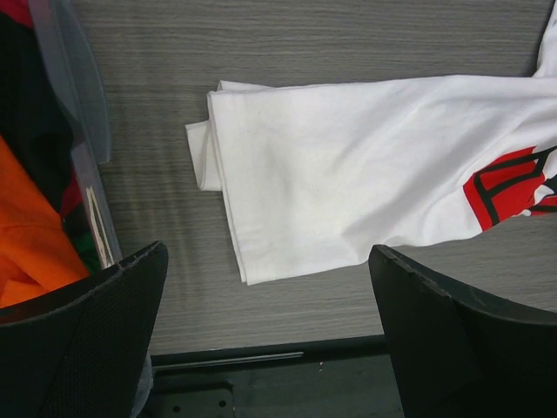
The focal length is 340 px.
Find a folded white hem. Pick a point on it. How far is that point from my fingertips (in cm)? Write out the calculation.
Where the fingertips would meet: at (271, 252), depth ≈ 14.9 cm
Folded white hem: at (348, 174), depth ≈ 30.9 cm
Ahead = object depth - fingertip depth = 30.9 - 14.9 = 16.0 cm
Right of the fingertips ≈ 6.6 cm
Down from the fingertips ≈ -5.1 cm
Distance = √(ahead² + right² + down²) = √(16.0² + 6.6² + (-5.1)²) = 18.0 cm
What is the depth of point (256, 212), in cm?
30.0
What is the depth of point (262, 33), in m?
0.285
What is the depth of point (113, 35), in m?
0.267
